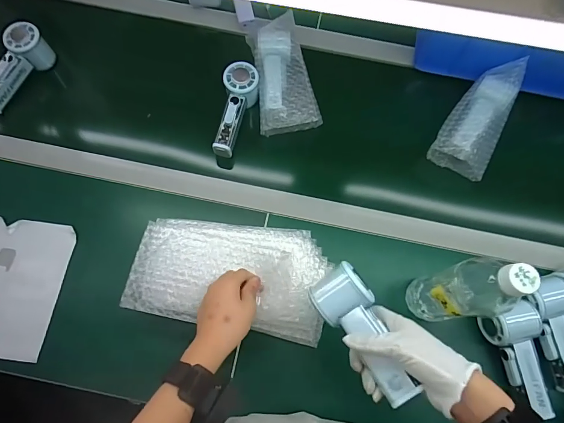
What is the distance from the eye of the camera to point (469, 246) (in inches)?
25.59

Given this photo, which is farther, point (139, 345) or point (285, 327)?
point (139, 345)

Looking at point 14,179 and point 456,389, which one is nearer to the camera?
point 456,389

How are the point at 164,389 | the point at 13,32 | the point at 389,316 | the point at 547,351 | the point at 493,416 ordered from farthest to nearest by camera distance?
the point at 13,32 → the point at 547,351 → the point at 389,316 → the point at 164,389 → the point at 493,416

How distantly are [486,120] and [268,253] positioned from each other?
1.395ft

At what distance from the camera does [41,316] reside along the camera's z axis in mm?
504

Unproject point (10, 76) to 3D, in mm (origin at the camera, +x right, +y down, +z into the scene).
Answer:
(-452, -225, 599)

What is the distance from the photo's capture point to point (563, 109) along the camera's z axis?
2.288 feet

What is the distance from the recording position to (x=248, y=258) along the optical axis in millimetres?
501

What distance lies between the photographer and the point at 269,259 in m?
0.50

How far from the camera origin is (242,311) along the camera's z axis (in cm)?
41.8

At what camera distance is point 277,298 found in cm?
48.4

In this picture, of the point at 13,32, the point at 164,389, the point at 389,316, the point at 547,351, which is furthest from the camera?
the point at 13,32

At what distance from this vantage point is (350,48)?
696mm

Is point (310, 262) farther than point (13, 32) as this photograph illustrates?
No

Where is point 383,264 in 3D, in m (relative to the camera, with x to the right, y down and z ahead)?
(0.167, 0.088, 0.592)

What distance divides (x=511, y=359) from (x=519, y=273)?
23.2cm

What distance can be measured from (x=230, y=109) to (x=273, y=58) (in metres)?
0.13

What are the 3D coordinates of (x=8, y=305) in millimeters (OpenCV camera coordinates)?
(-397, 137, 515)

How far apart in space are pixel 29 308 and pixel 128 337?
20.9cm

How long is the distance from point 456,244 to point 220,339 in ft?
1.59

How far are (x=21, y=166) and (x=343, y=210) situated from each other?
54.9 centimetres

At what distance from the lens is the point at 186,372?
35.4 cm
